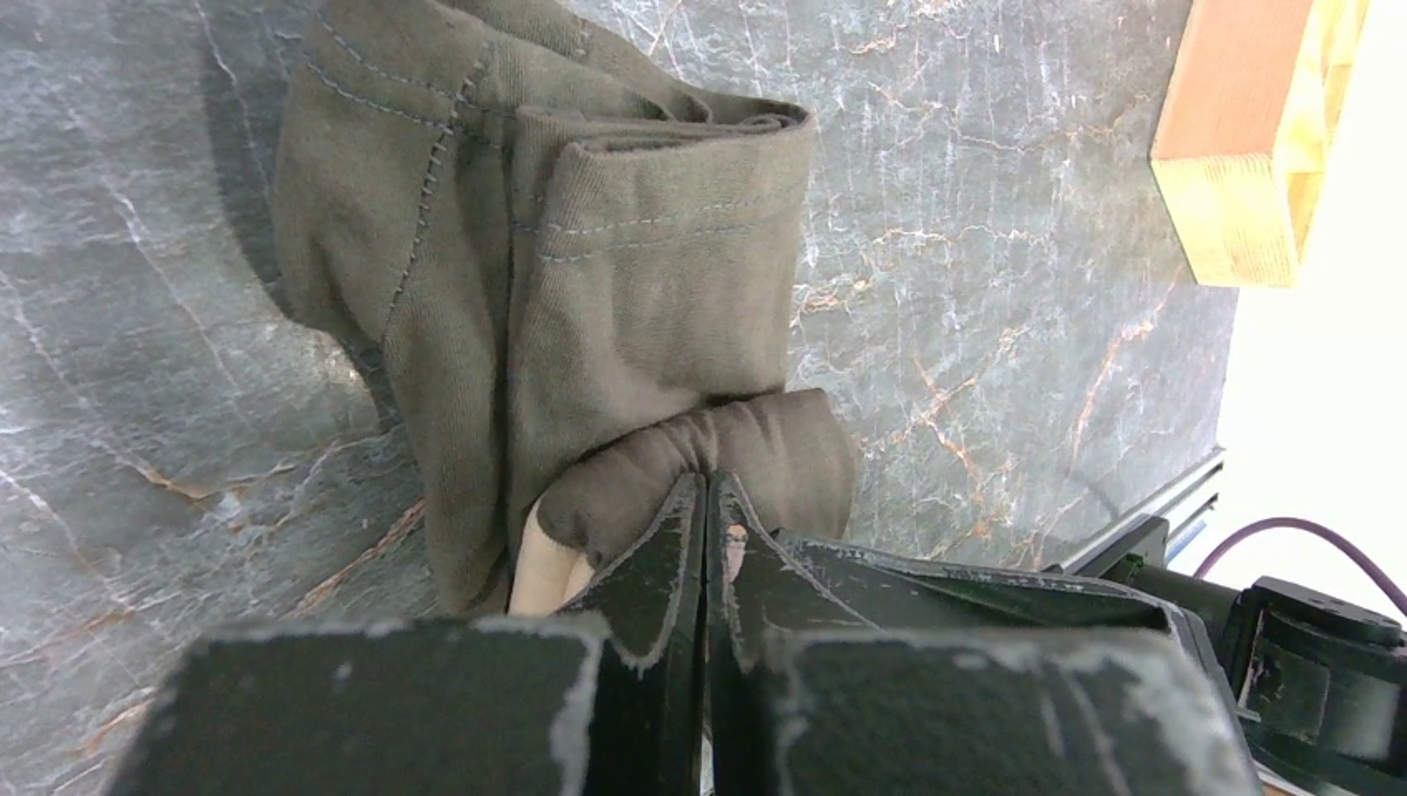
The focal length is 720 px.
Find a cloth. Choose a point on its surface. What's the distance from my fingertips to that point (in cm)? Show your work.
Where the fingertips would meet: pixel (705, 489), depth ≈ 14.9 cm
Cloth: pixel (540, 199), depth ≈ 11.8 cm
Forward = object depth - fingertip depth = 11.8 - 14.9 = -3.1 cm
Right of the fingertips ≈ -2.7 cm
Down from the fingertips ≈ -5.2 cm
Total distance = √(forward² + right² + down²) = √((-3.1)² + (-2.7)² + (-5.2)²) = 6.6 cm
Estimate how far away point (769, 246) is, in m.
0.150
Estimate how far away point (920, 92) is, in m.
0.217
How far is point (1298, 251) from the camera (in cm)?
43.3
